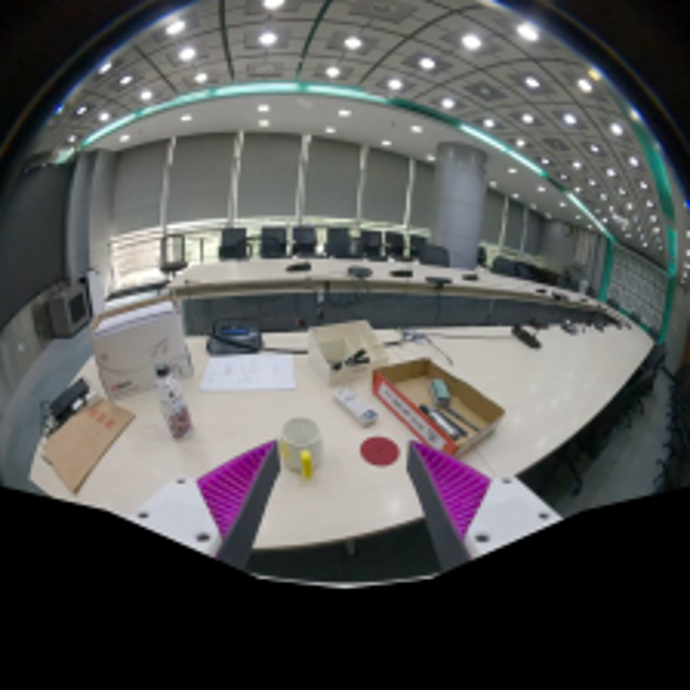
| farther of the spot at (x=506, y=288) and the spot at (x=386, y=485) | spot at (x=506, y=288) |
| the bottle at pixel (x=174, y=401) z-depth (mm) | 480 |
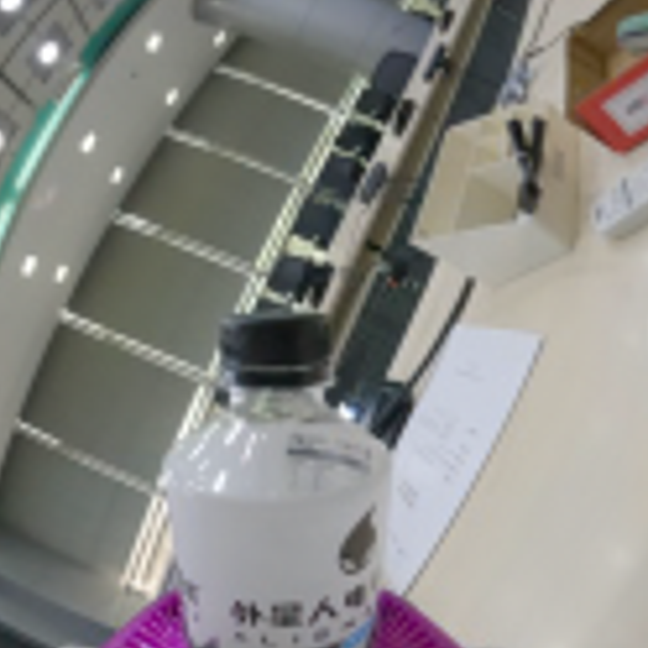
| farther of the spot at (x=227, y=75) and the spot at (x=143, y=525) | spot at (x=227, y=75) |
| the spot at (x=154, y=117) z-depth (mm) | 4787 |
